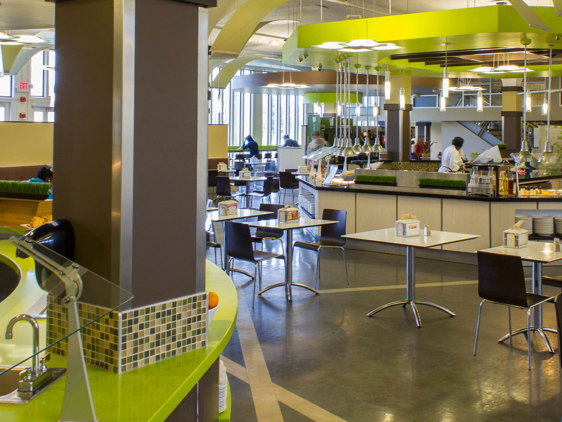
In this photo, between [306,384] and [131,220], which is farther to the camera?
[306,384]

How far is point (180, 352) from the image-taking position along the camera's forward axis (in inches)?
94.6

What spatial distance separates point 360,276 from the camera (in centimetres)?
747

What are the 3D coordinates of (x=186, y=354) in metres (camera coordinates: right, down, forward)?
(-0.35, 0.54, 2.40)

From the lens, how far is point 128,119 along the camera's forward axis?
2235 millimetres

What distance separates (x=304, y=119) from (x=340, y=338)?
23.4m

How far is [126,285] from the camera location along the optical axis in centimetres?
227

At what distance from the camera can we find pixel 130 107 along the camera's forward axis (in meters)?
2.24

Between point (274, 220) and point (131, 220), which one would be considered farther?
point (274, 220)

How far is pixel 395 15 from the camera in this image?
345 inches

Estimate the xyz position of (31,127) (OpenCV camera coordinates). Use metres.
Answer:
(-4.77, -1.61, 12.46)

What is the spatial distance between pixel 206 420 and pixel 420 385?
1.99 metres

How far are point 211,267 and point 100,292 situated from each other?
2.26 m

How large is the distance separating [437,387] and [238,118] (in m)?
21.7

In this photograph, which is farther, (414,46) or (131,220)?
(414,46)

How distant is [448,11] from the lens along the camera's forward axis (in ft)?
27.4

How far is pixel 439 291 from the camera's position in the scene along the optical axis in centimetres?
666

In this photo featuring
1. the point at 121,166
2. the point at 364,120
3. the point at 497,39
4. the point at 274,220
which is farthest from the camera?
the point at 364,120

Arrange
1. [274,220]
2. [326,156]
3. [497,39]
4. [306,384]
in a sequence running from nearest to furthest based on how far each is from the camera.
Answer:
[306,384] → [274,220] → [497,39] → [326,156]

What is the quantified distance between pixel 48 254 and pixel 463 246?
7.01 meters

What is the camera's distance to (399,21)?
8.78 m

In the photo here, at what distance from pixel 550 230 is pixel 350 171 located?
447 centimetres

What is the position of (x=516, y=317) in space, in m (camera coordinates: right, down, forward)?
(2.14, 0.96, 5.68)
